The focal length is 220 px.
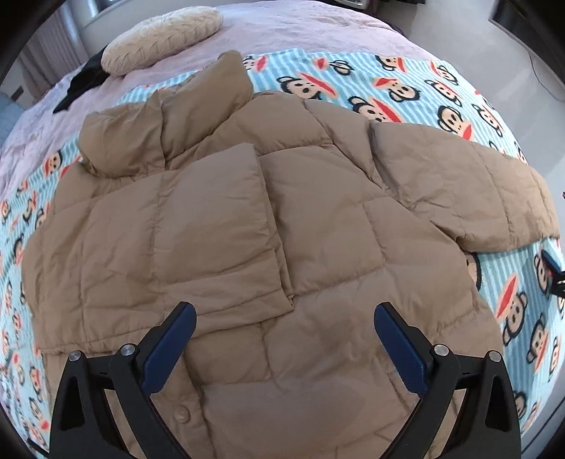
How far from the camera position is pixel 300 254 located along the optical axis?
15.4 centimetres

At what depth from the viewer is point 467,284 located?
0.140 metres

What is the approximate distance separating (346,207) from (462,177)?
156mm

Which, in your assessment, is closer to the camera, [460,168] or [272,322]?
[272,322]

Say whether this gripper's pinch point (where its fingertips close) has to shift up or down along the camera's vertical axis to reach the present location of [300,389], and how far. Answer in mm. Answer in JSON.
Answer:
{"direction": "down", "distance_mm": 63}

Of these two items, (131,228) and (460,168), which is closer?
(131,228)

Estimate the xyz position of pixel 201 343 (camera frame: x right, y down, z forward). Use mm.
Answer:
(-58, 71, 133)

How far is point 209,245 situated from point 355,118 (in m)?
0.197

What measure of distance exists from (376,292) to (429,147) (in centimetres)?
18.2

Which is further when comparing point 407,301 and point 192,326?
point 407,301

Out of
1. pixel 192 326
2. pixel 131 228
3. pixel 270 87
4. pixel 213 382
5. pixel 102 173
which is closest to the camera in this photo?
pixel 192 326

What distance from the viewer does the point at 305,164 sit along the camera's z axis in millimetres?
176

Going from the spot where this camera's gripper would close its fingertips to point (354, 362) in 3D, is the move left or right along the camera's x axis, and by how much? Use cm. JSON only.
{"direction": "right", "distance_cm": 4.6}

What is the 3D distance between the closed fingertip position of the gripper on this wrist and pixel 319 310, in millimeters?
27

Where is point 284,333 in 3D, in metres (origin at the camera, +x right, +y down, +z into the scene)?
(0.000, 0.061, 0.135)

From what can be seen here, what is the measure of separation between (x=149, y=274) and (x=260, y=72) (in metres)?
0.316

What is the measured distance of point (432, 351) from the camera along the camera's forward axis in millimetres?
65

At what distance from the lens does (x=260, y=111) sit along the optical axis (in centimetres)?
18.5

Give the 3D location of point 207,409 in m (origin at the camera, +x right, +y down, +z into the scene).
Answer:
(-0.053, 0.118, 0.112)

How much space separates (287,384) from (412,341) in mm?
88

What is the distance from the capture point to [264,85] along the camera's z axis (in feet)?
0.810

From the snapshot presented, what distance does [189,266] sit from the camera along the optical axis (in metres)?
0.141

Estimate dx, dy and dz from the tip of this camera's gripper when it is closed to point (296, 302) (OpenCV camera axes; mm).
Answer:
(8, 6, 12)

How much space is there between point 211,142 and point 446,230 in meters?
0.231

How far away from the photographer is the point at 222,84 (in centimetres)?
17.1

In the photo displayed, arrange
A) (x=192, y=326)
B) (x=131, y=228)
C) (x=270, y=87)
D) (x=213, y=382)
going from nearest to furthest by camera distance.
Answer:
(x=192, y=326) < (x=213, y=382) < (x=131, y=228) < (x=270, y=87)

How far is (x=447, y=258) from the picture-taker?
144mm
